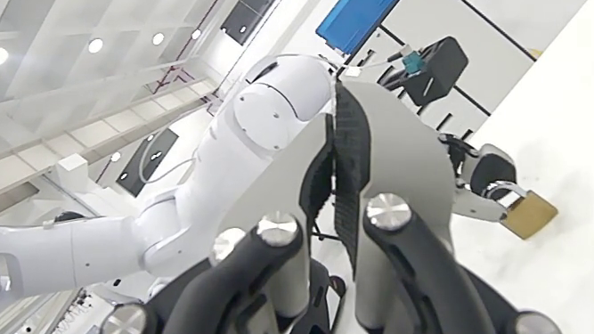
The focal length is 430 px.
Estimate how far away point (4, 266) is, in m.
0.52
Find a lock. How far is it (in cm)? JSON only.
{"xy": [530, 212], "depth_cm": 39.0}
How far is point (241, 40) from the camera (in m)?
6.74
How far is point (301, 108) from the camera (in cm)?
44.0
